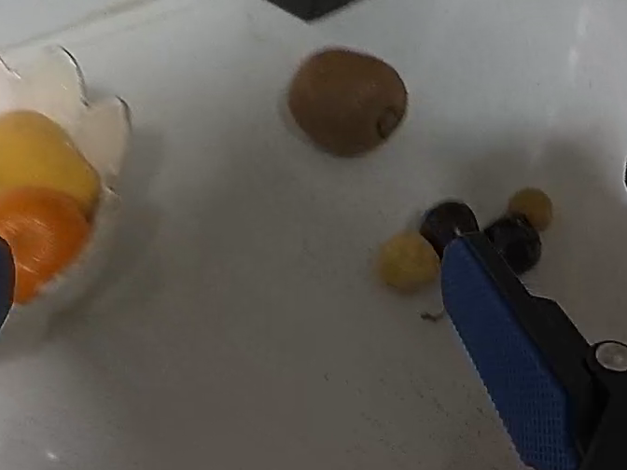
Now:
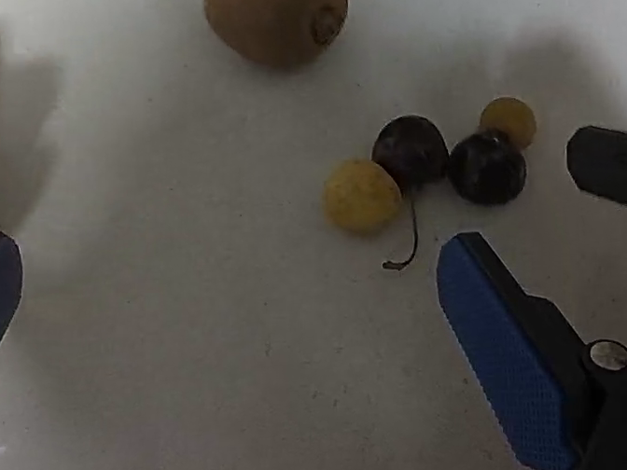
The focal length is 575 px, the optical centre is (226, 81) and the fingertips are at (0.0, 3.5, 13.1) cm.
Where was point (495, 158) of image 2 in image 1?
[518, 237]
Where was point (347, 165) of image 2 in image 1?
[397, 236]
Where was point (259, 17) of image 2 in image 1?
[333, 112]
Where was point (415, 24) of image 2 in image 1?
[464, 119]
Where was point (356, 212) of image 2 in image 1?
[402, 273]
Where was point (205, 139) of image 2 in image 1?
[282, 209]
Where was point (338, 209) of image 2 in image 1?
[387, 271]
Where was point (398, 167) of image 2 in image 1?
[439, 240]
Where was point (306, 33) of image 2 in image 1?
[371, 127]
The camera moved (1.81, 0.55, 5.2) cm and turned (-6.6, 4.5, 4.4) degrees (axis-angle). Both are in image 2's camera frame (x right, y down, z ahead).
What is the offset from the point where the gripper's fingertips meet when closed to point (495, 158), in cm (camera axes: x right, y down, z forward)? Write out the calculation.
Match in image 1: (518, 237)
Lens distortion: too large to triangulate
Estimated depth ≈ 18.9 cm
Right of the camera ≈ 9.7 cm
Down from the camera ≈ 2.8 cm
From the fingertips = (right, down, depth) - fingertips = (9.7, 2.8, 18.9) - (0.0, 3.5, 13.1) = (9.7, -0.7, 5.8) cm
Between the fingers? no
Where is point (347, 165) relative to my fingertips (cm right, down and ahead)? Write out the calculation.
Match in image 1: (397, 236)
Lens distortion: too large to triangulate
Estimated depth ≈ 19.7 cm
Right of the camera = (x - centre x) * depth / focal length = (347 - 226) * 19.7 / 575 = 4.1 cm
Down from the camera = (y - centre y) * depth / focal length = (165 - 81) * 19.7 / 575 = 2.9 cm
From the fingertips = (right, down, depth) - fingertips = (4.1, 2.9, 19.7) - (0.0, 3.5, 13.1) = (4.1, -0.6, 6.6) cm
Between the fingers? no
